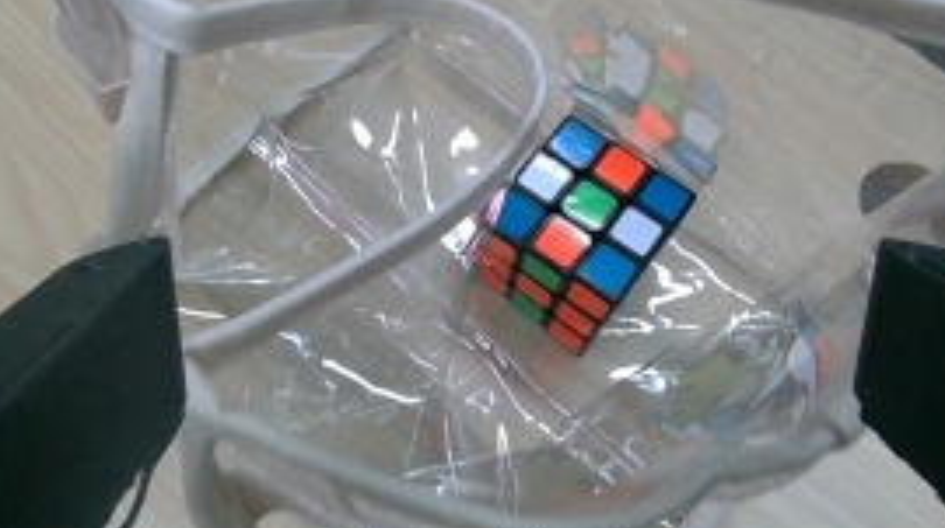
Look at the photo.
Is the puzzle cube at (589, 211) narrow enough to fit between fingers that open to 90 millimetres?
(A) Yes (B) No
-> (A) Yes
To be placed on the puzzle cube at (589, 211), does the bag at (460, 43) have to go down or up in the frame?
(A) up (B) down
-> (B) down
